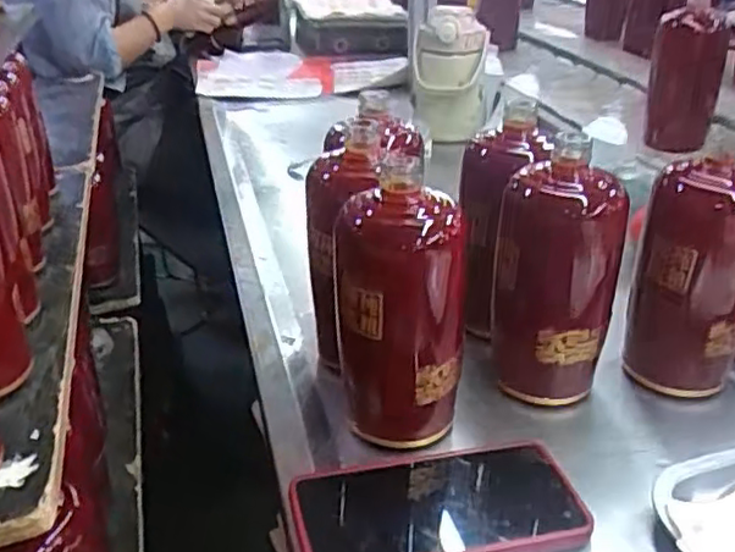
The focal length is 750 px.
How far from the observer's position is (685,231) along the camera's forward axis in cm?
52.2

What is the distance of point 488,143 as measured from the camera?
59.4cm

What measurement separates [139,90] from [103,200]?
23.64 inches

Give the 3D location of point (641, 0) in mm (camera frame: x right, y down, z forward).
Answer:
(583, -586, 1594)

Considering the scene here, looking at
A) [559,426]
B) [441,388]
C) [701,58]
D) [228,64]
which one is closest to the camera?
[441,388]

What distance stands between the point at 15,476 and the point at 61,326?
182 mm

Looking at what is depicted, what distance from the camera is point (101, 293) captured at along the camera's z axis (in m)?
1.06

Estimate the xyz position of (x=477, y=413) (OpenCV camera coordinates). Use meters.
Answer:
(0.083, 0.103, 0.562)

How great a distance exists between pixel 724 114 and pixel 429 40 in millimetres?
413

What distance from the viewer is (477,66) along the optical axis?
1.13 m

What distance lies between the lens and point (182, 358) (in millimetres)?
1931

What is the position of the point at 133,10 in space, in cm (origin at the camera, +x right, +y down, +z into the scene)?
(-43.6, -49.5, 138.1)

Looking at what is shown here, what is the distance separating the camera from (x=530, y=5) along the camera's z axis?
2014 mm

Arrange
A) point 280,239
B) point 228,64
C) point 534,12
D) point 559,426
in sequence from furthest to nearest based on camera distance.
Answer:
point 534,12
point 228,64
point 280,239
point 559,426

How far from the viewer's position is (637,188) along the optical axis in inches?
32.85

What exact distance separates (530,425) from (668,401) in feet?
0.35

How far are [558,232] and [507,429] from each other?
151mm

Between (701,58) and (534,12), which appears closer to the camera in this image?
(701,58)

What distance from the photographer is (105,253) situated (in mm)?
1027

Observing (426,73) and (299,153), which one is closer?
(426,73)

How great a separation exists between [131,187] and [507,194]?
103.8 cm

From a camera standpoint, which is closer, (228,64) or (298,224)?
(298,224)

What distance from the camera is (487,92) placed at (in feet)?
3.73
